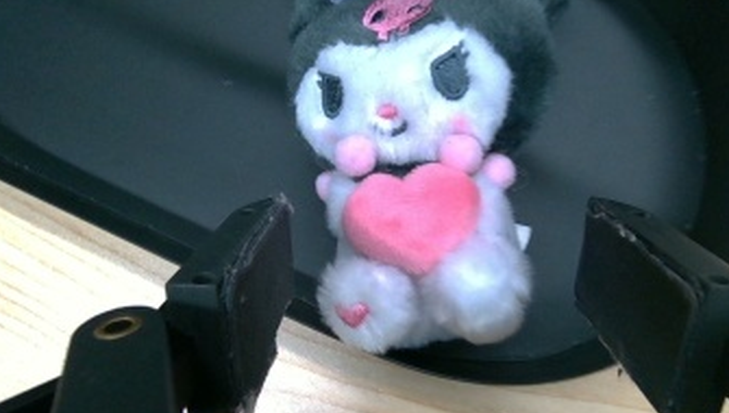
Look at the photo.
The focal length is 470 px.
<question>Tell me how far into the scene the black oval tray @ x=68, y=92 sits, measured from the camera. In centimetres, please.</question>
<answer>17.6</answer>
<question>Check whether the distance from the camera to the spot at x=133, y=261 exceeds 30 centimetres.</question>
<answer>No</answer>
<question>What is the direct line distance between the black oval tray @ x=68, y=92 and the small plush toy @ x=423, y=157? In centimetres, please.</question>
<answer>13.7</answer>
<question>how far away is the small plush toy @ x=423, y=157 from the camera in this shot
In centimetres, please.</question>
<answer>11.5</answer>
<question>Work out how far the spot at x=442, y=40 is from the camera's viewpoint. In centimetres, please.</question>
<answer>11.2</answer>
<question>Say the depth of the spot at x=425, y=305. In centimetres, please.</question>
<answer>10.6</answer>
<question>How much extra depth does the spot at x=331, y=390 have over the spot at x=501, y=333? In centimetres, please.</question>
<answer>5.1</answer>
<question>camera to the spot at x=18, y=331 distance pls
In centimetres, please.</question>
<answer>16.4</answer>
